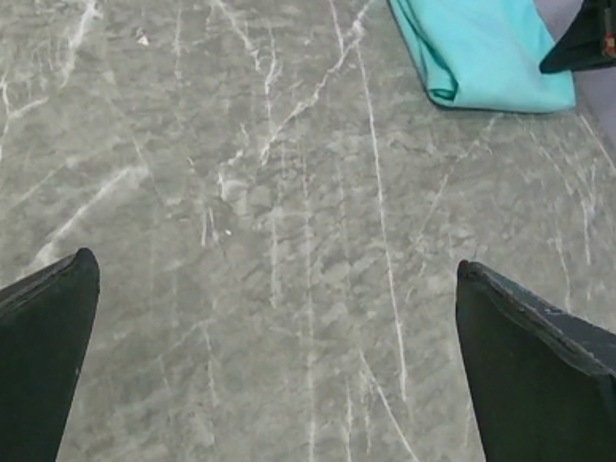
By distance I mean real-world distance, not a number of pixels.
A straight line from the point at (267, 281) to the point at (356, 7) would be 12.8 inches long.
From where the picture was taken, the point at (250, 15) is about 20.7 inches away.
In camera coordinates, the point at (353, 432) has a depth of 16.6 inches.
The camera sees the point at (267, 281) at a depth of 16.9 inches.
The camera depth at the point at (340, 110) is 21.2 inches.
